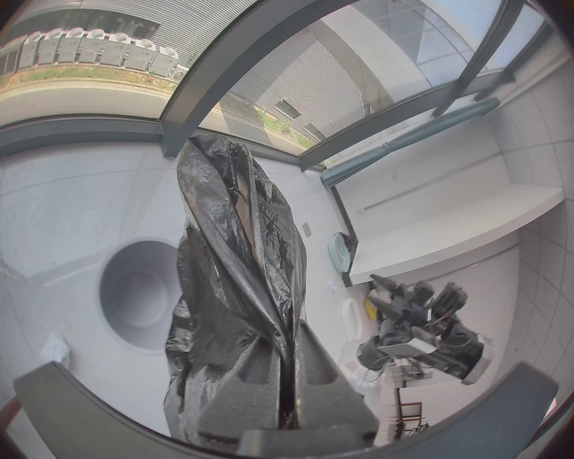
does pixel column 414, row 192 sit closer to the lens than pixel column 311, row 78 does
Answer yes or no.

No.

What's the range from the camera to pixel column 420, row 292?

About 0.9 ft from the camera.

Estimate depth: pixel column 373, row 221.

I'd estimate 8.1 ft.

What's the range from the camera to pixel column 355, row 207?

Roughly 8.4 ft from the viewpoint.

Depth to pixel column 381, row 125, please.

It's roughly 4.5 ft from the lens.

Depth of pixel column 287, row 165 from the viewer?

Pixel column 287, row 165 sits about 5.1 ft away.

